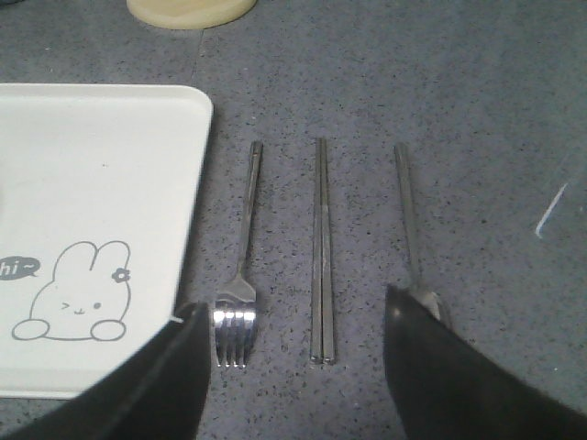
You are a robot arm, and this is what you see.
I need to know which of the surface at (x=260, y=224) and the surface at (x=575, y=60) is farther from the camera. It would be the surface at (x=575, y=60).
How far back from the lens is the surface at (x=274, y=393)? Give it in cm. Close to 25.0 cm.
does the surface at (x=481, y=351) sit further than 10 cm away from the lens Yes.
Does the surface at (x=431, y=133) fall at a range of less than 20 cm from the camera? No.
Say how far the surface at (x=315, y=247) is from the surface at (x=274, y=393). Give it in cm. Estimated: 9.8 cm.
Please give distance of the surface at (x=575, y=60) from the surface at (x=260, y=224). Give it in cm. That's roughly 35.4 cm.
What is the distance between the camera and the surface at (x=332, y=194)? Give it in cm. I'd estimate 33.9 cm.
